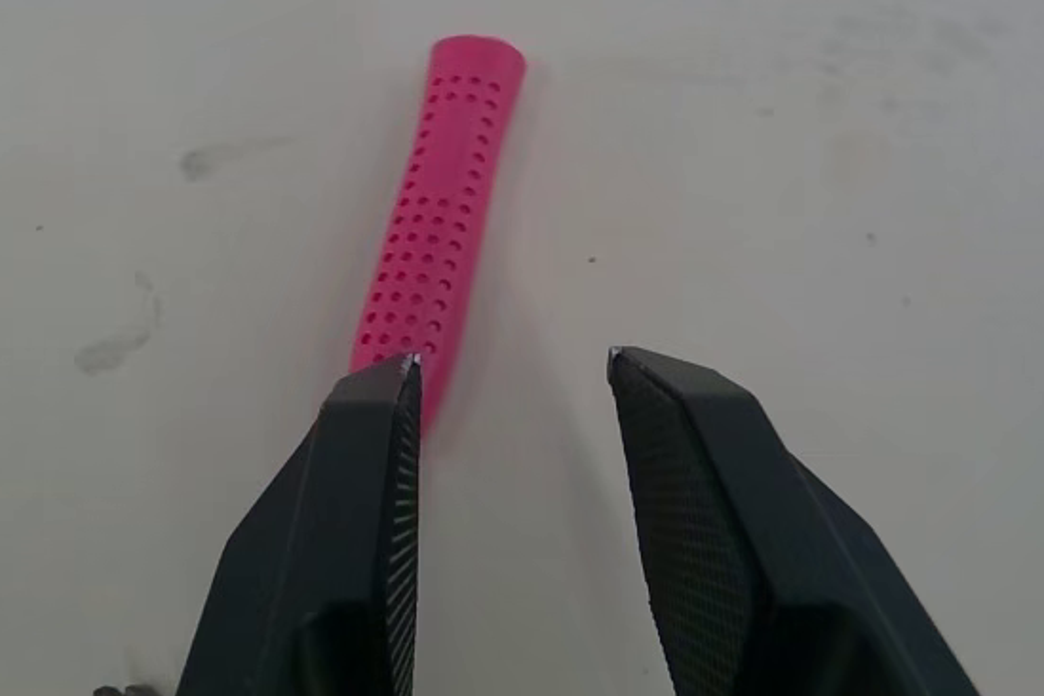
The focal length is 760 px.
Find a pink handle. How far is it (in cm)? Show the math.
Location: (415, 307)
Edges: (392, 214), (480, 237)
Size in pixels = sqrt((480 - 392)^2 + (237 - 214)^2) = 91 px
Actual size: about 1.9 cm
Depth = focal length * actual size / size in pixels = 760 * 1.9 / 91 = 15.9 cm
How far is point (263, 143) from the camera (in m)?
0.176
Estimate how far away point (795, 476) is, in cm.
6.5
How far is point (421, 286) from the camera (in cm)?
15.0
